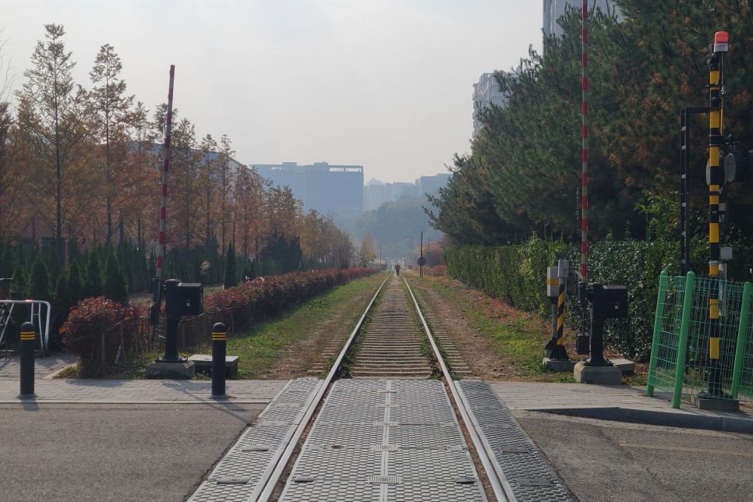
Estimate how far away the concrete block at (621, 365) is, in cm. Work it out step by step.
Endpoints: (611, 363), (634, 363)
True span: about 35.2 cm
Span in pixels = 634 - 611 = 23 px
Focal length: about 750 px
Depth = focal length * true span / span in pixels = 750 * 35.2 / 23 = 1147.8 cm
